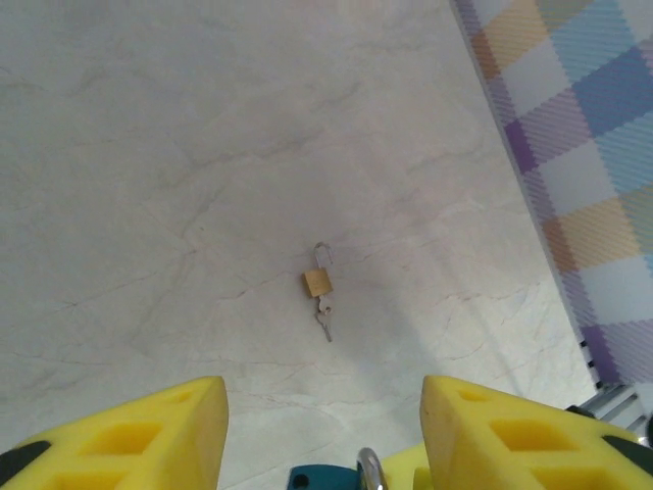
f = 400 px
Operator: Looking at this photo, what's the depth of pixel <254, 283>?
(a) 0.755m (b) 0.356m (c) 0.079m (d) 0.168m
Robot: b
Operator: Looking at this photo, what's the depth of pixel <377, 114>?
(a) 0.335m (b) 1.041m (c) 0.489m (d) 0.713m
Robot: c
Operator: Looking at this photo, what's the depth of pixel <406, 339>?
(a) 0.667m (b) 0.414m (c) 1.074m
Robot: b
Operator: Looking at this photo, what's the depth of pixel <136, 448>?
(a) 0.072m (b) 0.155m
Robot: a
